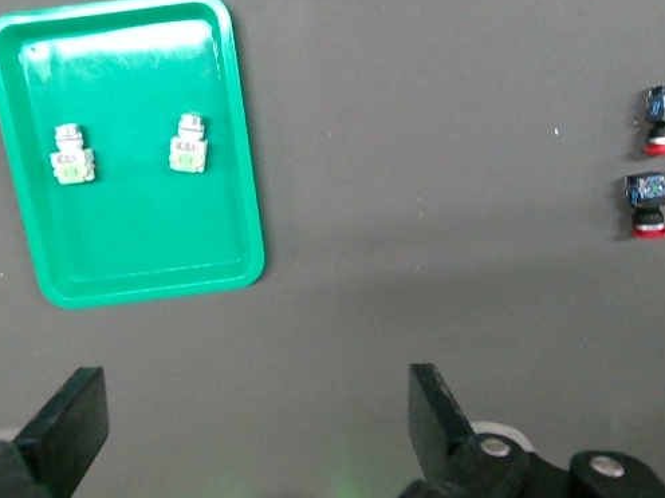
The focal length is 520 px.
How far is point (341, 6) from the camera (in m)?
0.57
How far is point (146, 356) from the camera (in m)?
0.65
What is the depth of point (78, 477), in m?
0.13
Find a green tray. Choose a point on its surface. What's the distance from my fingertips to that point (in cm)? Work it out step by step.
Where the fingertips would meet: at (259, 399), depth: about 16.4 cm
Green tray: at (144, 232), depth: about 61.6 cm
Forward = object depth - fingertip depth = 61.6 - 16.4 = 45.2 cm
Right of the fingertips: about -16.5 cm
Down from the fingertips: about -2.8 cm
Total distance = sqrt(forward^2 + right^2 + down^2) = sqrt(45.2^2 + (-16.5)^2 + (-2.8)^2) = 48.2 cm
